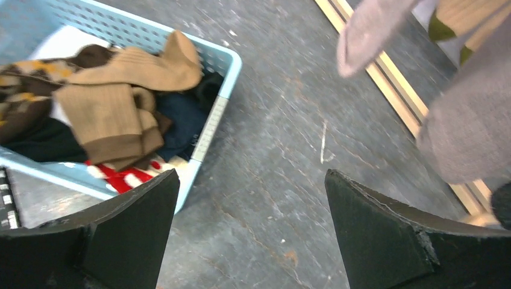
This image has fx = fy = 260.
If you kept only the pixel columns with index above width / 2, would the part of the light blue basket at <32, 18> still be visible?

no

Would a rightward sideways sweep of the gripper, in the camera's view, be the direction that could clip the tan ribbed sock at <167, 72>?

no

